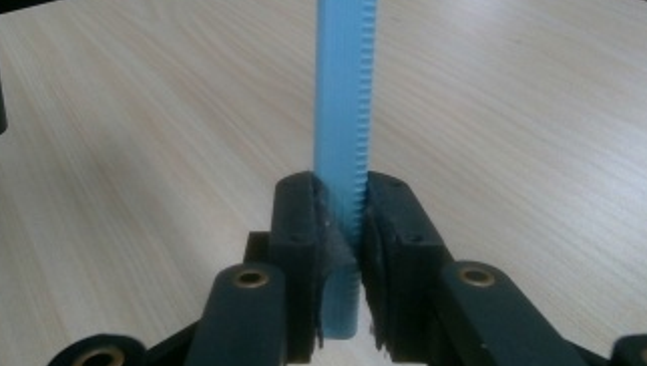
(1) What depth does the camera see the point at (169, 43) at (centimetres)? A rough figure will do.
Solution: 31 cm
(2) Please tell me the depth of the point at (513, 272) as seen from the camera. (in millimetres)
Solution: 189 mm
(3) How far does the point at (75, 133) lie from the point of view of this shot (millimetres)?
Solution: 239 mm
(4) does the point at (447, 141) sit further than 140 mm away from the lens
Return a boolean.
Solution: True
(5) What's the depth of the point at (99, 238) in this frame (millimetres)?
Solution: 192 mm
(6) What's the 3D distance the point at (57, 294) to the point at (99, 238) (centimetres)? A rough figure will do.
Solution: 3 cm
